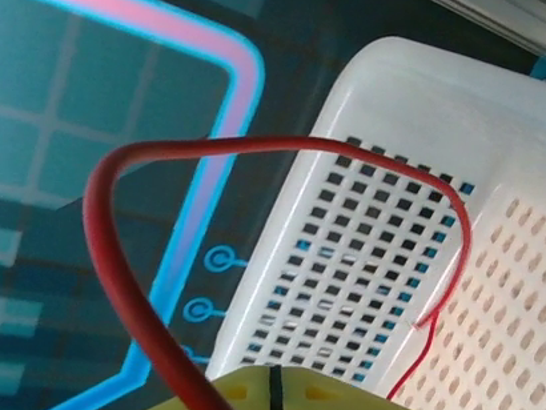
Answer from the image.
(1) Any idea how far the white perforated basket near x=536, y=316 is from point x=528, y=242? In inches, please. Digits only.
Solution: 1.4
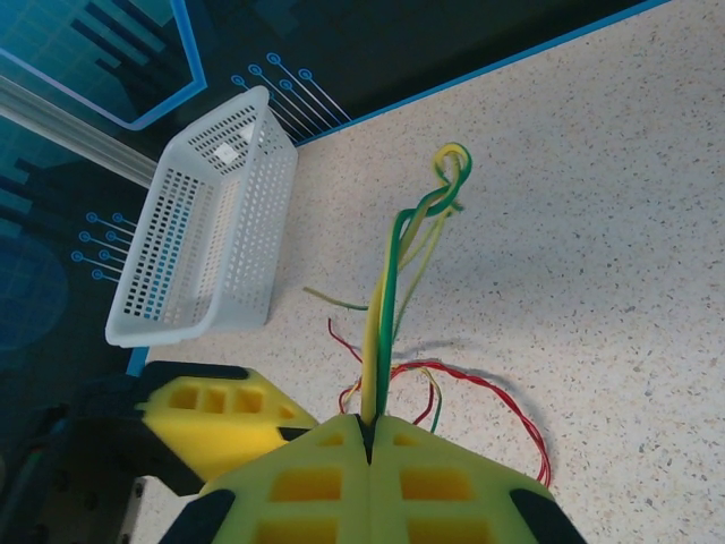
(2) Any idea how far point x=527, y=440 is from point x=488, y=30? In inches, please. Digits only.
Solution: 16.3
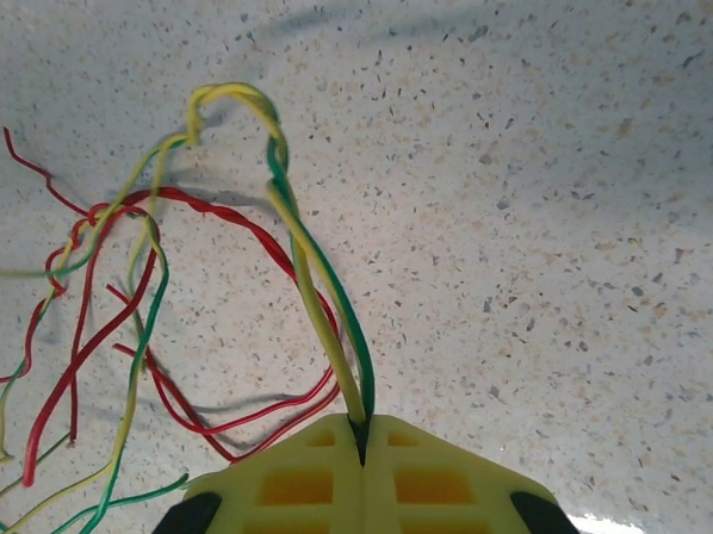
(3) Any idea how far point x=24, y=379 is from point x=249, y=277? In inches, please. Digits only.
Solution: 8.5
